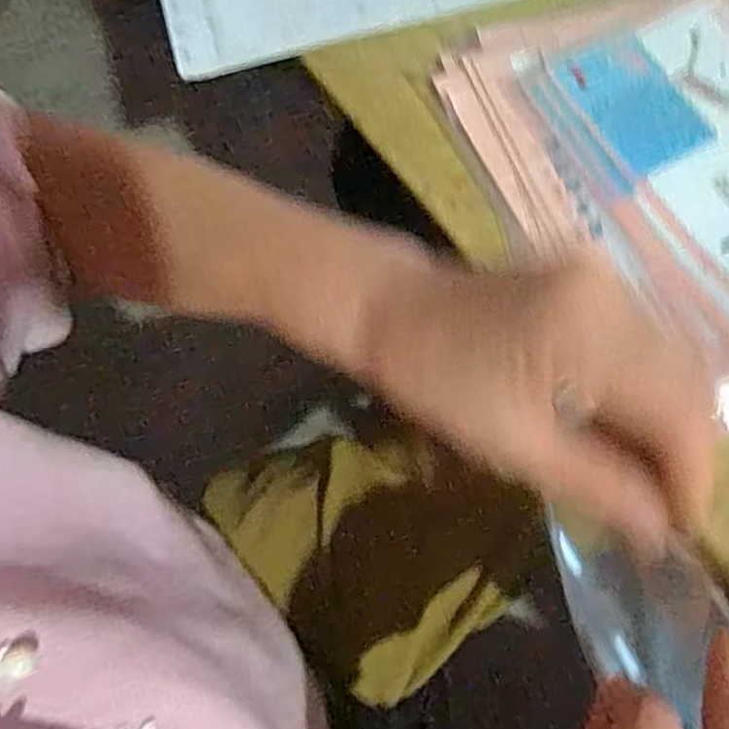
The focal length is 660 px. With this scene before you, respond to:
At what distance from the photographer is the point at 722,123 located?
349 mm

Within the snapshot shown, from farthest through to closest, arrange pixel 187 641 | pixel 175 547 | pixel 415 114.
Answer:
pixel 415 114
pixel 175 547
pixel 187 641

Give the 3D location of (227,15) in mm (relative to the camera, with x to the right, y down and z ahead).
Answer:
(-84, -223, 435)

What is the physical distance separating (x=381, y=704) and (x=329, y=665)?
0.277 feet

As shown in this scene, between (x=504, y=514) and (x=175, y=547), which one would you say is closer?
(x=175, y=547)

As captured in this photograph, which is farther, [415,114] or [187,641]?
[415,114]

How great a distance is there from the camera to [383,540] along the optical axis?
41.7 centimetres

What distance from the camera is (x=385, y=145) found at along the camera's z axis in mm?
380

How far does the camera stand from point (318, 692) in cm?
39.3

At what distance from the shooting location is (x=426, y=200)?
0.372 meters

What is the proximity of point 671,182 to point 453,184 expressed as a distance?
121 mm

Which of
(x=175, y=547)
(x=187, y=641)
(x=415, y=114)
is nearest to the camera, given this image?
(x=187, y=641)

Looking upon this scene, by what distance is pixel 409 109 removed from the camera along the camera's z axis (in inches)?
15.33

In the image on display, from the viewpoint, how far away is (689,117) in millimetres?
353

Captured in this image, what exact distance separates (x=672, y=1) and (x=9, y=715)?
1.553ft

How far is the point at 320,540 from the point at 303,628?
0.051 m

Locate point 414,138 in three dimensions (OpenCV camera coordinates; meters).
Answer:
(0.031, -0.132, 0.383)

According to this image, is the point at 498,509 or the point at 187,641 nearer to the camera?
the point at 187,641

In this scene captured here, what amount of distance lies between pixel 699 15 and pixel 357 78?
21.1 centimetres

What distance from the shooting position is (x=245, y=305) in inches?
10.67

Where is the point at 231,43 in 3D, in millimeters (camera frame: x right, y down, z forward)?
(-80, -202, 427)

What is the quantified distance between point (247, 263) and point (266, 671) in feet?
0.668

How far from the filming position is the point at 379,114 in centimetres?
39.4
